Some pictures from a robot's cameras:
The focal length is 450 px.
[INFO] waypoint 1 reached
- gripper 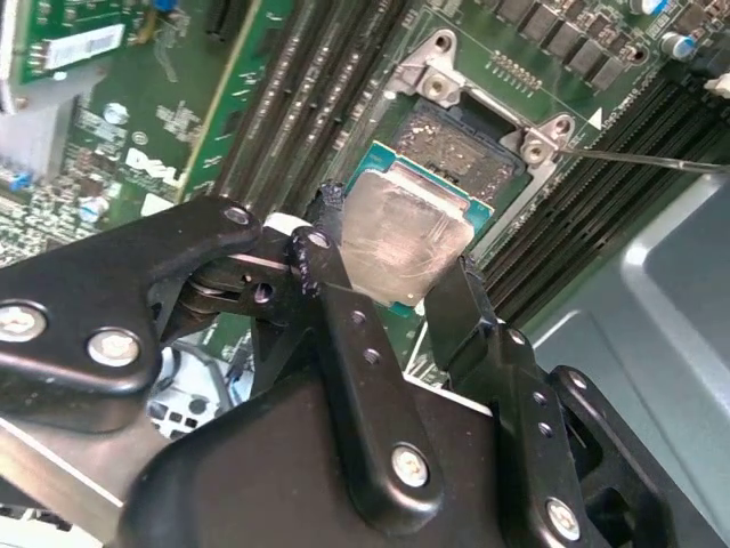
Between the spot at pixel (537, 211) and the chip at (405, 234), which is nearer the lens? chip at (405, 234)
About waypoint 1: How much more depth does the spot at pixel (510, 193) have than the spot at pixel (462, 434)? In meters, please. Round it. 0.10
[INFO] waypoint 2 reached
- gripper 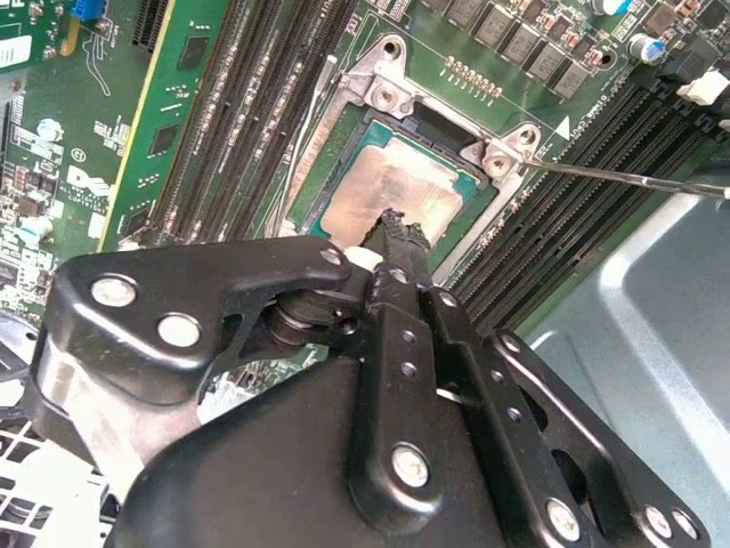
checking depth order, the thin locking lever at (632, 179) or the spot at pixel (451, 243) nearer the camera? thin locking lever at (632, 179)
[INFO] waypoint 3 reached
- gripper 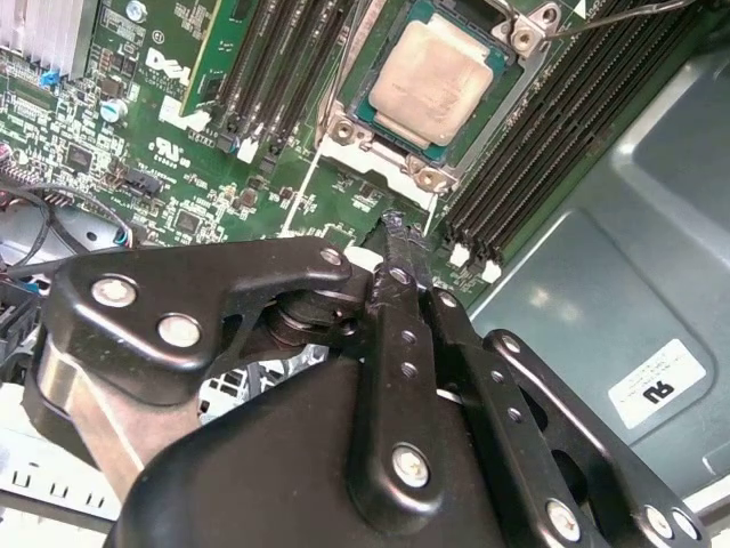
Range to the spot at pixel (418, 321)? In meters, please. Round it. 0.10
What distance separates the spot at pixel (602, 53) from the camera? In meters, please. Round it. 0.19
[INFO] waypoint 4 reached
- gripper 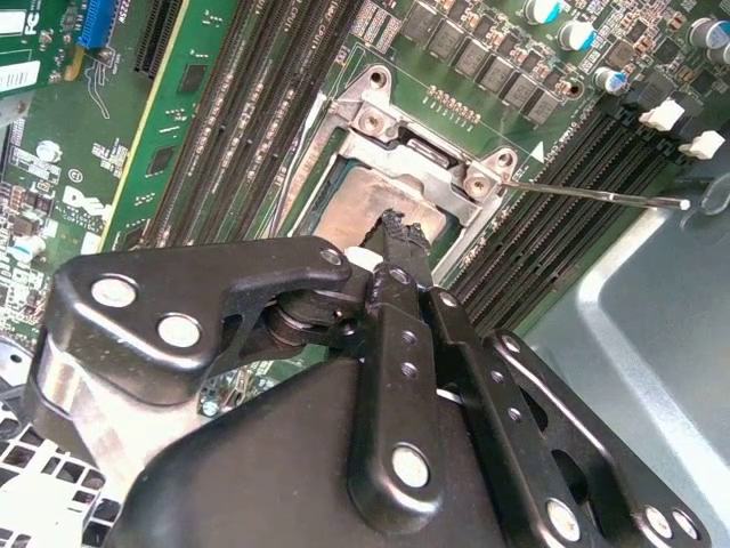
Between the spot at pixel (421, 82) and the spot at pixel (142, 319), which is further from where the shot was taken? spot at pixel (421, 82)
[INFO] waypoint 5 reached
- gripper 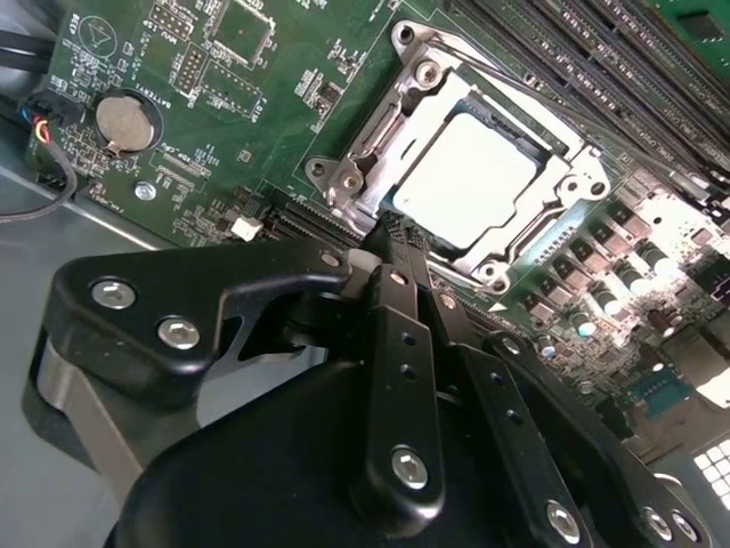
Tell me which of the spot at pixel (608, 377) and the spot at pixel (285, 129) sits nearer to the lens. spot at pixel (285, 129)
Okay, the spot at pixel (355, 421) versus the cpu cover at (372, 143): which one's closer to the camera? spot at pixel (355, 421)
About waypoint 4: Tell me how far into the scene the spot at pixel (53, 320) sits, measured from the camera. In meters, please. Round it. 0.06
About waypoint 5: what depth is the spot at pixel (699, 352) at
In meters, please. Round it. 0.20
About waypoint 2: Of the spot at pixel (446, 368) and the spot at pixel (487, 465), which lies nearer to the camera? spot at pixel (487, 465)
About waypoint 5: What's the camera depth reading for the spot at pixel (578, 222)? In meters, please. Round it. 0.18
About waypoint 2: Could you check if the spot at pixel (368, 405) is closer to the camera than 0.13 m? yes
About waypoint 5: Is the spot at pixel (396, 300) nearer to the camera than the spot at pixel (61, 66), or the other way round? spot at pixel (396, 300)
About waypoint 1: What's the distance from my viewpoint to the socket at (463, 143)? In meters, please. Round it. 0.17
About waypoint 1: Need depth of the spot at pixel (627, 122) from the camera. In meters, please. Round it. 0.17
